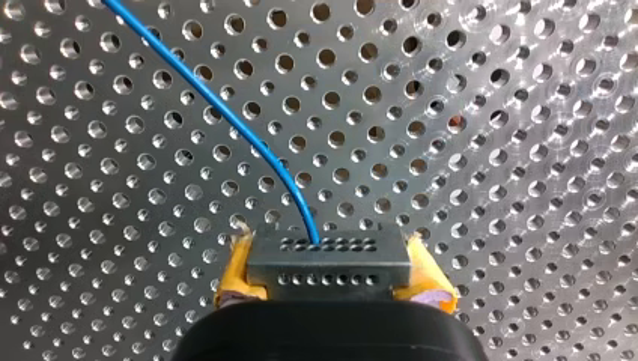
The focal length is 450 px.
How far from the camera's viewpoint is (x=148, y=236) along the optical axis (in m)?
0.254

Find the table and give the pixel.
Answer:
(489, 113)

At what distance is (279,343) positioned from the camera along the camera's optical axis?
74 millimetres

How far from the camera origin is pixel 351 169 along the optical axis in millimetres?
235

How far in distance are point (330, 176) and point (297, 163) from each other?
0.019 meters

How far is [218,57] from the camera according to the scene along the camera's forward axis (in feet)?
0.704

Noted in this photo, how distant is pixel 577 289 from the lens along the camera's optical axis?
262 mm

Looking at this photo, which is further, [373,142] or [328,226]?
[328,226]

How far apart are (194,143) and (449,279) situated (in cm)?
15.9

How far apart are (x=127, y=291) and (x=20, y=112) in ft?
0.370

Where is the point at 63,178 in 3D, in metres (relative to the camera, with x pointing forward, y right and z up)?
(0.241, -0.136, 0.008)

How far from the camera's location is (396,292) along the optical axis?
113 mm

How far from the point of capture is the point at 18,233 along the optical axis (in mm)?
255

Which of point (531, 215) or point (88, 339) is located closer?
point (531, 215)

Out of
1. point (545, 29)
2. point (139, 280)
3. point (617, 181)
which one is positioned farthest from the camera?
point (139, 280)

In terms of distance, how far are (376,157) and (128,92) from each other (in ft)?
0.417

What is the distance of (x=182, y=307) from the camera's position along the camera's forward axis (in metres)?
0.273

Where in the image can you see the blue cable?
(232,116)

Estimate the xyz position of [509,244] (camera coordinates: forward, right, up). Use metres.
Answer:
(0.251, 0.104, -0.028)

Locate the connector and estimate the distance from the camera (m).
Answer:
(328, 260), 0.112 m
